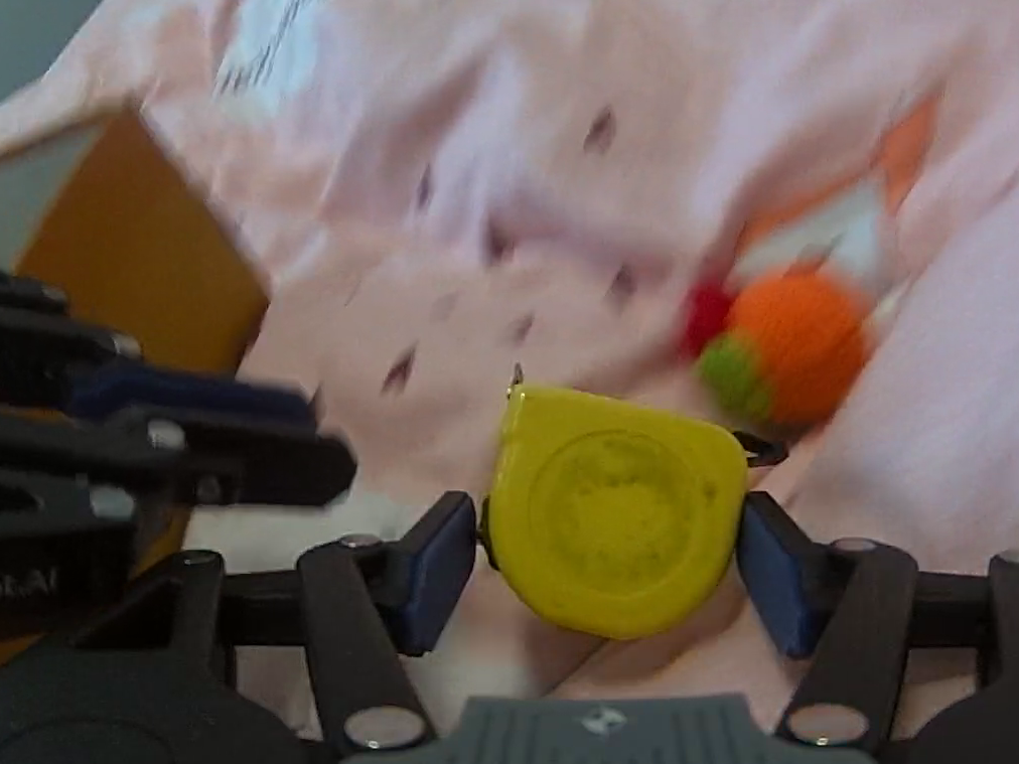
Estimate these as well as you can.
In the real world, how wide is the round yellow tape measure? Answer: 4 centimetres
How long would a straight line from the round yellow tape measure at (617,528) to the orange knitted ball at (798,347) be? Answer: 8 centimetres
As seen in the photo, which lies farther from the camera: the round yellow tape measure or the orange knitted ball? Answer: The orange knitted ball
